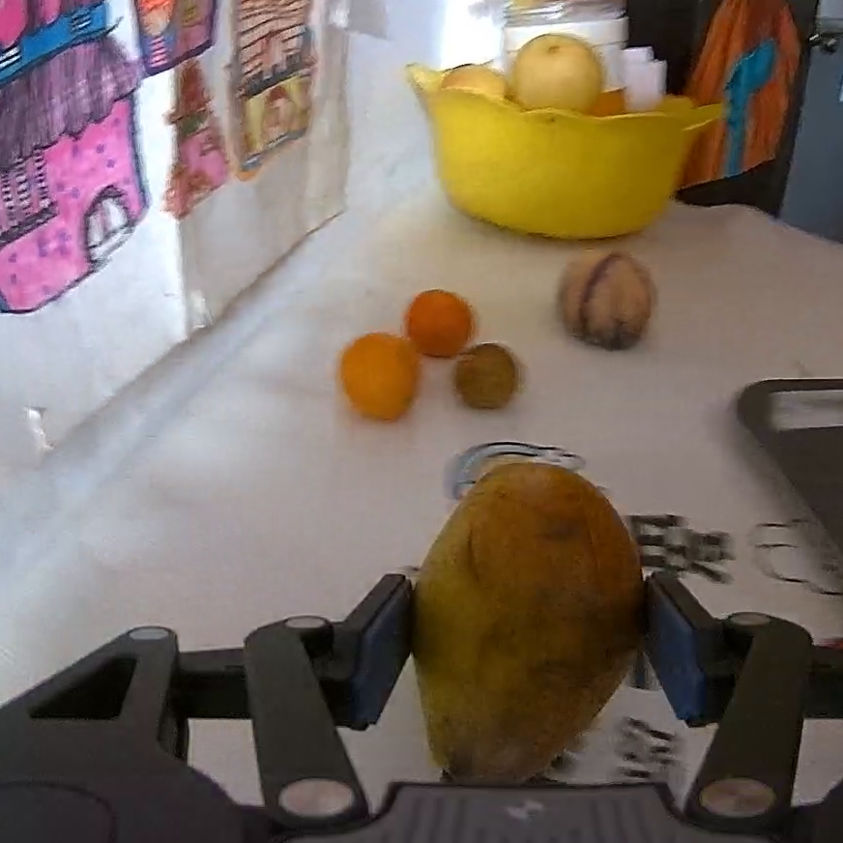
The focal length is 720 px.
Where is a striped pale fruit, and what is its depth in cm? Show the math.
Pixel: (607, 299)
Endpoints: (556, 300), (656, 300)
Apparent size = 656 - 556 = 100 px
True size ≈ 4.9 cm
Distance = focal length × true size / apparent size = 720 × 4.9 / 100 = 35.3 cm
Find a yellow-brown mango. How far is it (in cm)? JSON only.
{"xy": [530, 617], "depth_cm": 13.1}
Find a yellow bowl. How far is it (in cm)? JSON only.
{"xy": [559, 170], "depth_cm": 40.9}
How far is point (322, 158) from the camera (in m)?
0.35
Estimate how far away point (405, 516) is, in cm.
23.5
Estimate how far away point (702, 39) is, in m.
0.82
